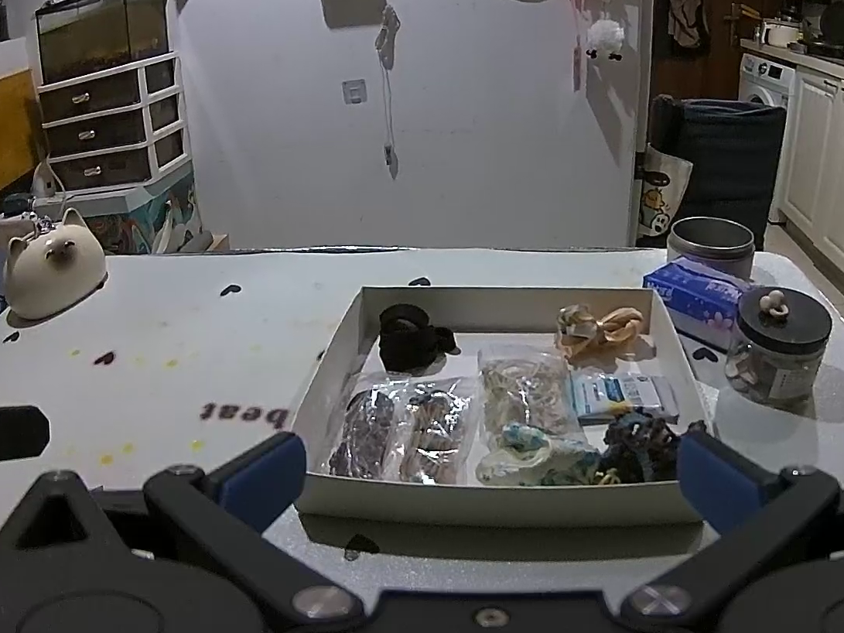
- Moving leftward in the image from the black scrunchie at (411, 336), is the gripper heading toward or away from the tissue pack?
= away from
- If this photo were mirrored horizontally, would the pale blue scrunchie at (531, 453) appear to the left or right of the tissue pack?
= right
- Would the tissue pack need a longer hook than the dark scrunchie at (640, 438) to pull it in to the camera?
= yes
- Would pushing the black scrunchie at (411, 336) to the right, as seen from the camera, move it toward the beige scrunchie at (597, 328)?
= yes
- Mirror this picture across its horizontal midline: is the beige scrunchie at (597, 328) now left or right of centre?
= right
